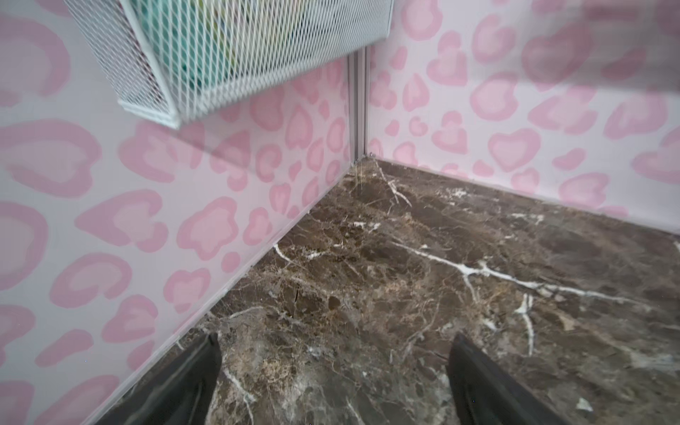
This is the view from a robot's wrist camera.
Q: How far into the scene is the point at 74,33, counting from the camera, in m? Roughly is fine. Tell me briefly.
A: In this image, the depth of the point at 74,33 is roughly 0.19 m.
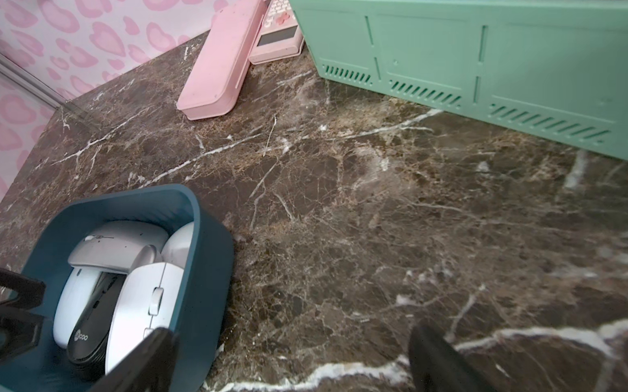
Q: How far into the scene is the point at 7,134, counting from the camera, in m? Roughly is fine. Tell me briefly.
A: In this image, the depth of the point at 7,134 is roughly 0.58 m.
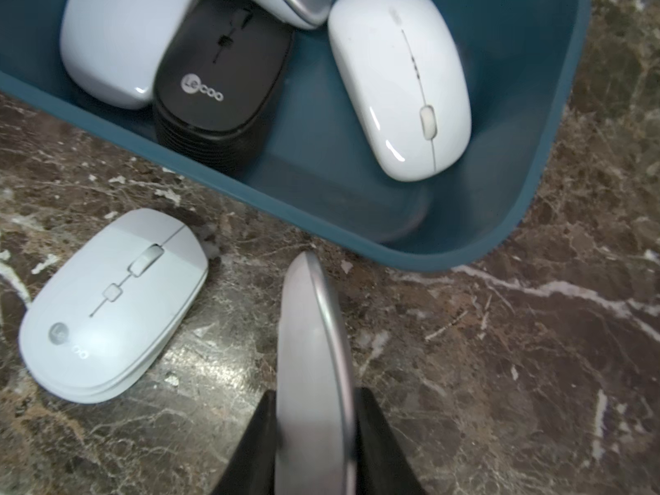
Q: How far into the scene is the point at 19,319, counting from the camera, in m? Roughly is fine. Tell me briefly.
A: In this image, the depth of the point at 19,319 is roughly 0.14 m.
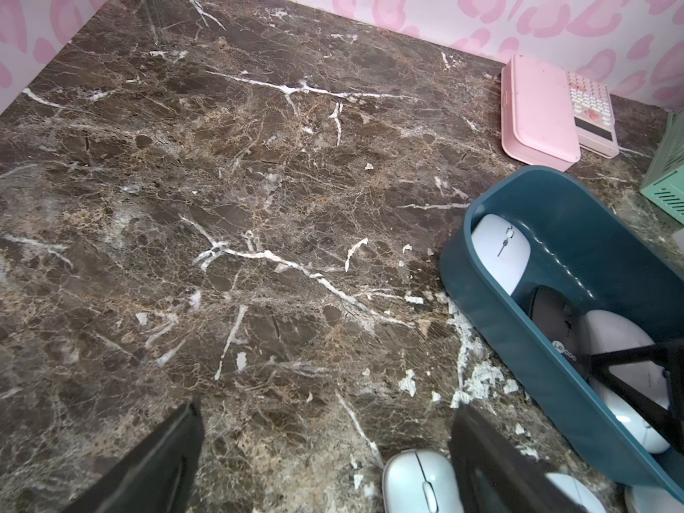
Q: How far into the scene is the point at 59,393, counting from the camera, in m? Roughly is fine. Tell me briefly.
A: In this image, the depth of the point at 59,393 is roughly 0.18 m.
